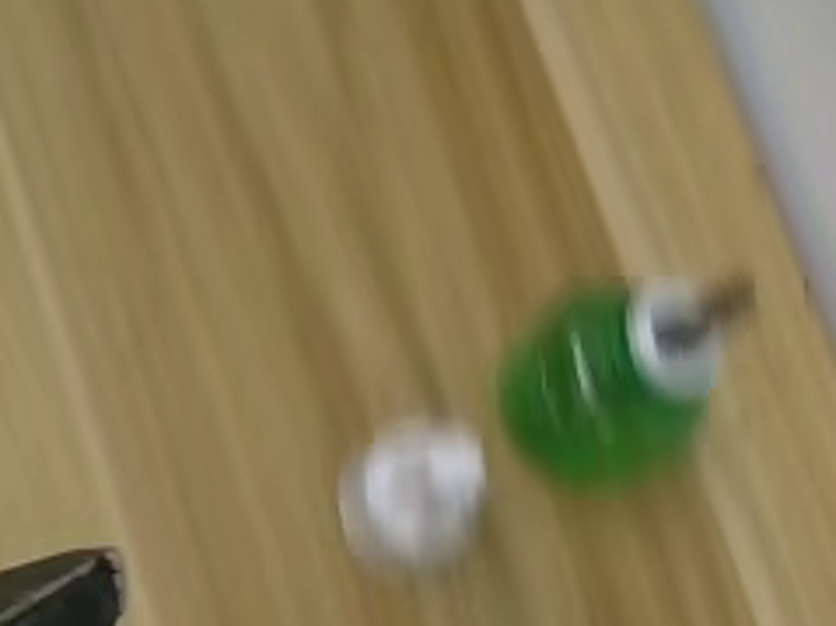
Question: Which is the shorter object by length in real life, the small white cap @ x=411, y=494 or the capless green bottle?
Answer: the small white cap

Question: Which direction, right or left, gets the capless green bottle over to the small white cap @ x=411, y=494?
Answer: left

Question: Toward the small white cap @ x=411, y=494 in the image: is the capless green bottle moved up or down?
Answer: down

